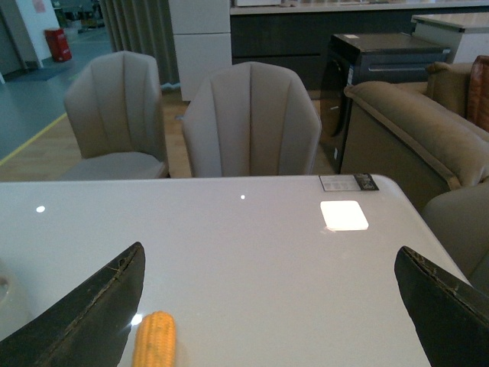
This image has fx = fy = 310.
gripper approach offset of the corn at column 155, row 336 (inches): 5.7
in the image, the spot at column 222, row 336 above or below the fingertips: below
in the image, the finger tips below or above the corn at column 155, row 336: above
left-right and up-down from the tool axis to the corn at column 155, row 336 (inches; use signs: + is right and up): -4.5, -10.3
